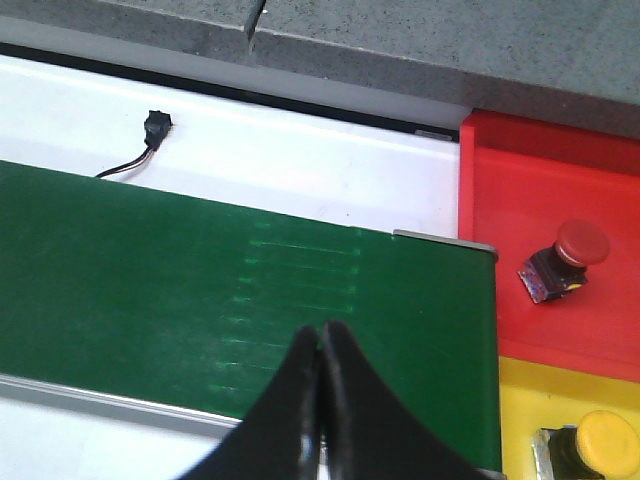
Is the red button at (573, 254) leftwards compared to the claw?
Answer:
No.
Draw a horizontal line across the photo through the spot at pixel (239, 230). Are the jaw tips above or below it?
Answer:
Below.
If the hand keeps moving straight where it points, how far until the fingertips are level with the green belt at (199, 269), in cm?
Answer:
20.6
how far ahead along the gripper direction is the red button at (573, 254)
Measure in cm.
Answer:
23.7
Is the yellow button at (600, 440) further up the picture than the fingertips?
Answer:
No.
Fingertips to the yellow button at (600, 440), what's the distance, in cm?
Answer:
25.6
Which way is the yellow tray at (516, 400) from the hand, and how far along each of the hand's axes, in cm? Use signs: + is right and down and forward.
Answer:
[14.6, 18.2, 20.9]
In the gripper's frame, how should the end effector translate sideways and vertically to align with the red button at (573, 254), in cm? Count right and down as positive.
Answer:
[18.3, 7.5]
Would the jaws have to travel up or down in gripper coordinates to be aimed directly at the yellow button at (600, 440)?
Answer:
down
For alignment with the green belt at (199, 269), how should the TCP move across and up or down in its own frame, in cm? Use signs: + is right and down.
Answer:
[-8.4, 7.3]
